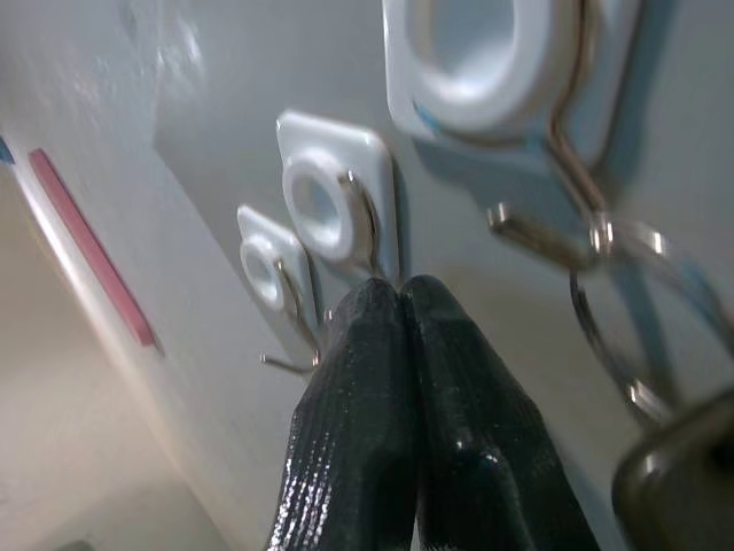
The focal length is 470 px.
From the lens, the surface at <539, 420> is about 0.065 m away.
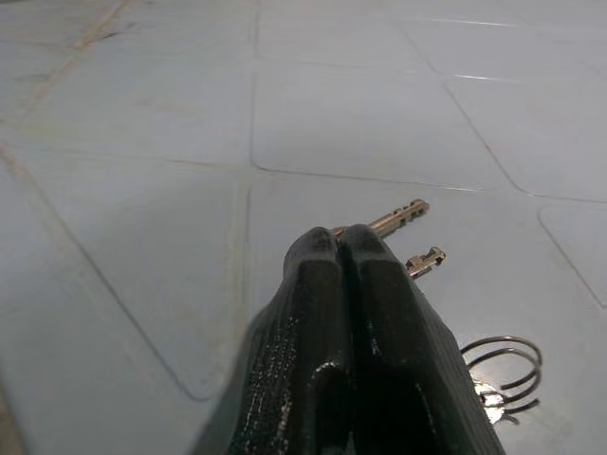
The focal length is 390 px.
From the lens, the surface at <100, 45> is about 0.214 m away.
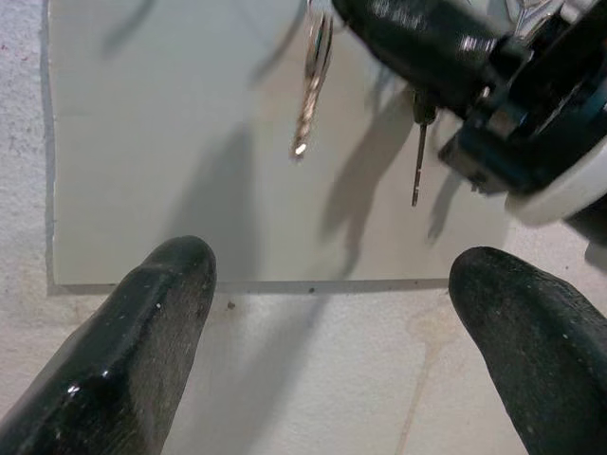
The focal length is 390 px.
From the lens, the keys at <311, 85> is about 0.199 m away.
